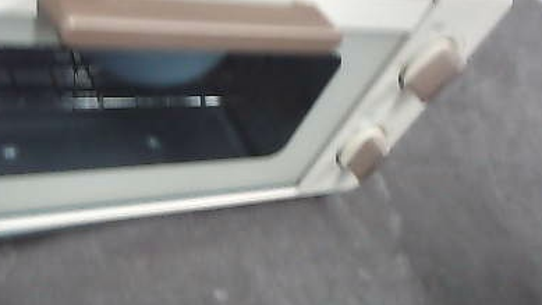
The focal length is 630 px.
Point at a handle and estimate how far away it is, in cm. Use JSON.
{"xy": [92, 18], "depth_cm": 23.5}
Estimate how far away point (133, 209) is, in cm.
40.3
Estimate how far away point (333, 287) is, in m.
0.47
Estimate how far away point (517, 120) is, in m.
0.73
